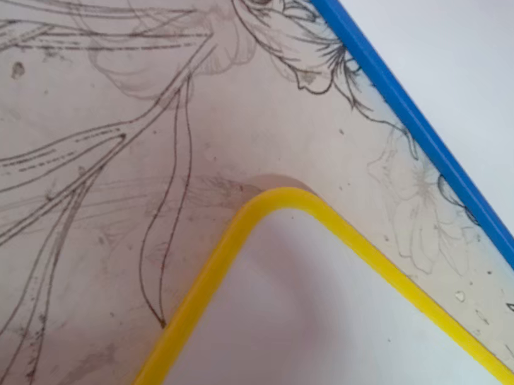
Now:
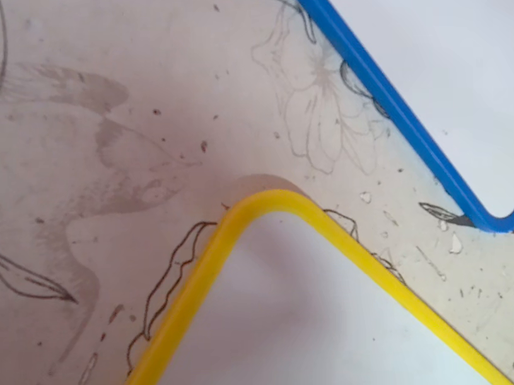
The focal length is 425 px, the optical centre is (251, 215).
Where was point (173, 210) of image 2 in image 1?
[304, 300]
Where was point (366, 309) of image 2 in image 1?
out of view
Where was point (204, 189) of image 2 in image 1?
[328, 283]
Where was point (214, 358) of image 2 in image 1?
out of view
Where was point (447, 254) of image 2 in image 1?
out of view
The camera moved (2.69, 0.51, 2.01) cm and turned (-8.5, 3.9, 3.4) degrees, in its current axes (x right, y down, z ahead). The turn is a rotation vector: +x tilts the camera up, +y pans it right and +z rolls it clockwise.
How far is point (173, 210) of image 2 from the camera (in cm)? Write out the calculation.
Same point in image 1: (304, 300)
Lens distortion: small, but non-square pixels can throw off triangulation
Depth by eye ≈ 10.5 cm
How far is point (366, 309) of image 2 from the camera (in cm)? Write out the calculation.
Same point in image 1: out of view, so can't triangulate
Depth by eye ≈ 13.2 cm
